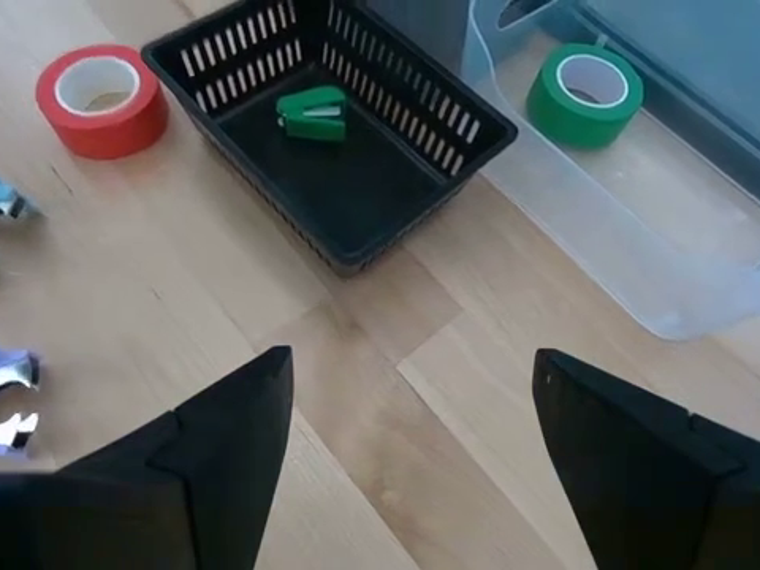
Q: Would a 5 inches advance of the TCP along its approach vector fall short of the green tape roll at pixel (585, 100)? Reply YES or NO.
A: YES
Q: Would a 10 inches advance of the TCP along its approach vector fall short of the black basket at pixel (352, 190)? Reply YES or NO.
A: NO
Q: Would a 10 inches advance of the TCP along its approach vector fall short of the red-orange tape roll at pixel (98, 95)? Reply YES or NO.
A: NO
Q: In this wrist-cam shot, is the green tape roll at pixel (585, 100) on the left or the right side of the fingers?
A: Right
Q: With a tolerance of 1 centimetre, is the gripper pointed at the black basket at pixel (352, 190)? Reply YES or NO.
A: NO
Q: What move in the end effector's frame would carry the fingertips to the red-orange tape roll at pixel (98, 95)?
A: 6.6 inches to the left, then 2.1 inches up, then 8.5 inches forward
